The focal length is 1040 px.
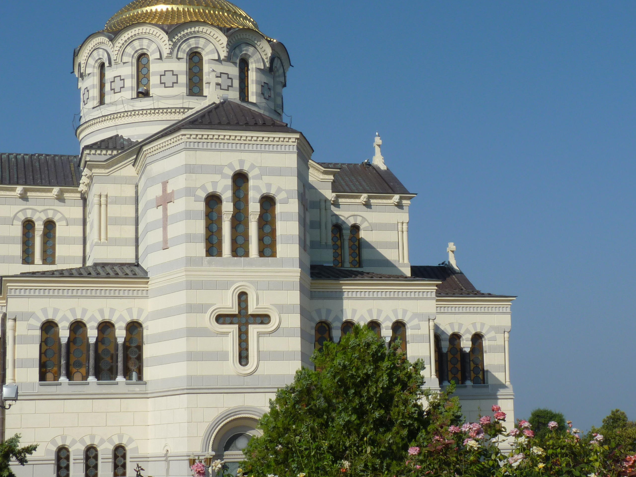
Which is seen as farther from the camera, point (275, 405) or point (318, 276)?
point (318, 276)

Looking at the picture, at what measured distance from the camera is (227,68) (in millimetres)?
34943

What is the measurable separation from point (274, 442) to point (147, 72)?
66.8 feet

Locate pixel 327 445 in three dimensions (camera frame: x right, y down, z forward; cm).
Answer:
(15, 327, 1653)

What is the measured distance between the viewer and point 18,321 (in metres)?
28.1

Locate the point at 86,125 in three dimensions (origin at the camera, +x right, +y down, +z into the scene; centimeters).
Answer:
(-792, -386, 3595)

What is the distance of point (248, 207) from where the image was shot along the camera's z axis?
27.6 m

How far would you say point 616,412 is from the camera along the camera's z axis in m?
56.9

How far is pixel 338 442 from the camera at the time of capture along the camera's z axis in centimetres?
1679

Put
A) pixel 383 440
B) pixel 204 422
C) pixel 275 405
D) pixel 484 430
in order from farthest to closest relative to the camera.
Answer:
pixel 204 422 → pixel 275 405 → pixel 383 440 → pixel 484 430

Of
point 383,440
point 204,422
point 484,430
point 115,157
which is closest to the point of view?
point 484,430

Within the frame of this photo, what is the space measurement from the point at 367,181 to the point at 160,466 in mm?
13802

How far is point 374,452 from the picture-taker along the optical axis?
1622 cm

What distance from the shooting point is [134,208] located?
1246 inches

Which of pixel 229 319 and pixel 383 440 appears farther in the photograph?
pixel 229 319

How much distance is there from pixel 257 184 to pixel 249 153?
0.89m

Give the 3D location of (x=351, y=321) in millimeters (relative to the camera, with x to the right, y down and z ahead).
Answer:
(943, 2352, 29561)

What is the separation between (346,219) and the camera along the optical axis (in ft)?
116

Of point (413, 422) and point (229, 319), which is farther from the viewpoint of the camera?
point (229, 319)

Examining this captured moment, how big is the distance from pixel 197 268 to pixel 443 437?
52.4 ft

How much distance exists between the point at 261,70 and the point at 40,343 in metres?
12.7

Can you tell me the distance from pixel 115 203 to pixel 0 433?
7609mm

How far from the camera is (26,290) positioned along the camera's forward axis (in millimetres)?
28406
